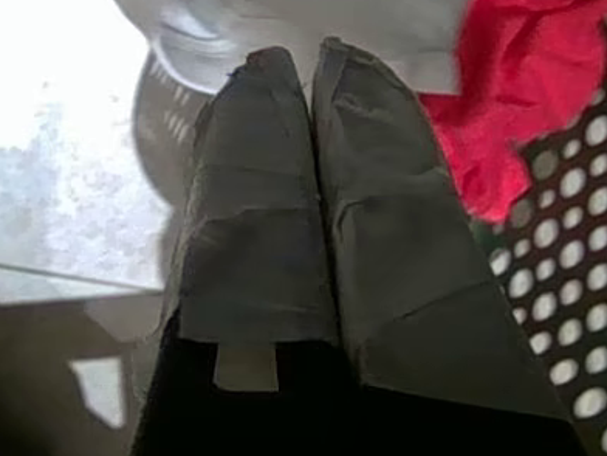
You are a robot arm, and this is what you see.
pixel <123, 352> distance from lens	74.1 cm
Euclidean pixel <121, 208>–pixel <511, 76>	27.3 cm
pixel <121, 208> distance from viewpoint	68.3 cm
